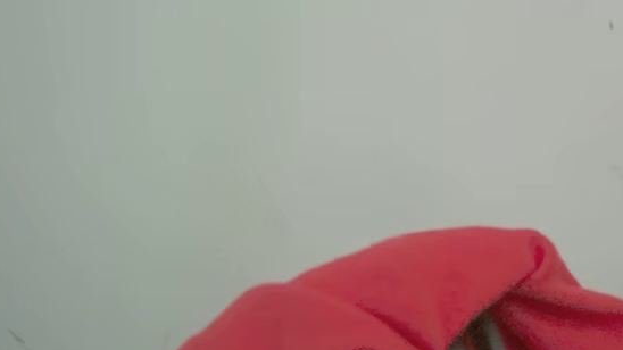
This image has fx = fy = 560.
the surface at [617, 265] depth (from camera):
23.7 in
the surface at [136, 240] z distance from camera:
32.9 in
the surface at [100, 280] rearward offset from the surface at [430, 10]:
10.2 in
the surface at [525, 174] distance to camera:
24.4 in
